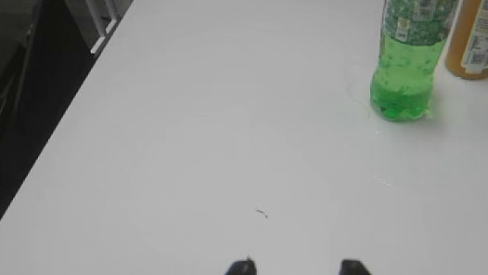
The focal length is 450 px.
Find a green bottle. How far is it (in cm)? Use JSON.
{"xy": [410, 43], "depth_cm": 38.8}
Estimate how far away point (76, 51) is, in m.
0.705
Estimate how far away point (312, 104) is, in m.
0.489
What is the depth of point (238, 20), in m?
0.591
